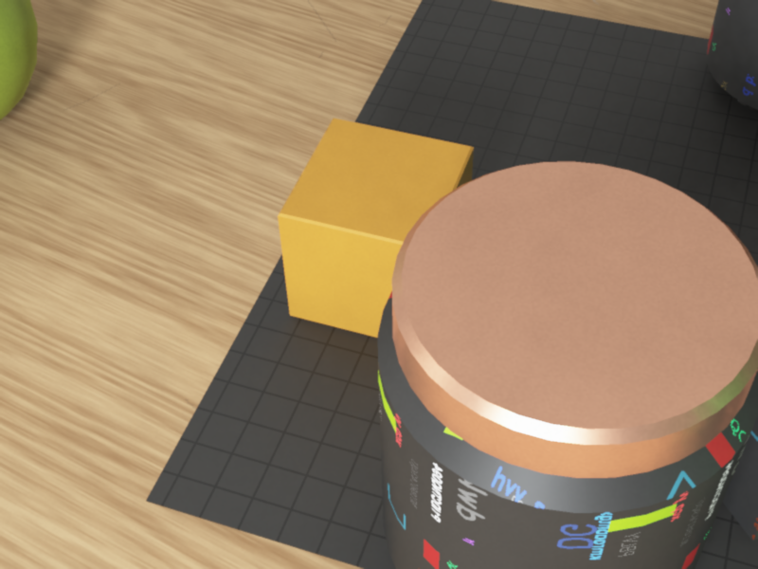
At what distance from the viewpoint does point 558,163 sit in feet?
0.789

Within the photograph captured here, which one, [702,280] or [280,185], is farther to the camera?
[280,185]

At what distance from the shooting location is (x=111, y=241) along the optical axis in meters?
0.361

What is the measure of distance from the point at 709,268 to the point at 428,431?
0.212 ft

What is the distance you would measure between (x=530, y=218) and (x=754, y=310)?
48 millimetres

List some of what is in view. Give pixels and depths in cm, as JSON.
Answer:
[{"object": "cube", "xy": [360, 218], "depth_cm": 30.3}]

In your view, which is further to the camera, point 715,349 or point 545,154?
point 545,154

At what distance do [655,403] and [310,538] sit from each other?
120mm

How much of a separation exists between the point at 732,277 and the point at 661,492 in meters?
0.045

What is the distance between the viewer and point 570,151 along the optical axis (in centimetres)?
38.5

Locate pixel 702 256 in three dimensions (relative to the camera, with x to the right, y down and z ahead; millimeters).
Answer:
(65, -6, 221)

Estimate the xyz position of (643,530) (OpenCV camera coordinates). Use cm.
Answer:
(5.1, 4.8, 21.4)

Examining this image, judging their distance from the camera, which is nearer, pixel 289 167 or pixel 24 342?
pixel 24 342

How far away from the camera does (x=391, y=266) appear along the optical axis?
305 millimetres

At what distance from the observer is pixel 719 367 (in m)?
0.203

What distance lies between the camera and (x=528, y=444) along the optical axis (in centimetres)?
19.9

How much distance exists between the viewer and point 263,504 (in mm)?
294

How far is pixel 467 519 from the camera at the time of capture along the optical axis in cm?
22.1
